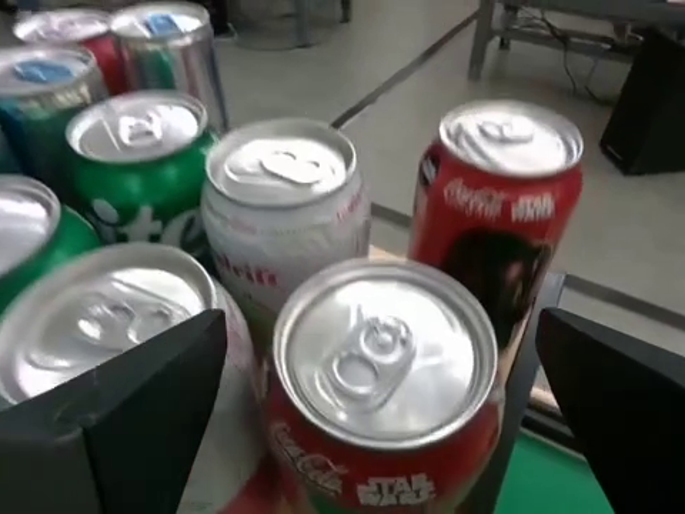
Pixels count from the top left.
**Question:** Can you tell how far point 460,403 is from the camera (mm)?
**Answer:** Maybe 103 mm.

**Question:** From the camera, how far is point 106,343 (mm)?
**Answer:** Roughly 114 mm from the viewpoint.

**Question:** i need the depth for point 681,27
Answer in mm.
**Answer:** I'd say 1749 mm.

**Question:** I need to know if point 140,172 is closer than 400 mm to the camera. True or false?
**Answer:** true

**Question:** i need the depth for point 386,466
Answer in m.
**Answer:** The depth is 0.100 m.

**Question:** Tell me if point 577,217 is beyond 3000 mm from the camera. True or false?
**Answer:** false

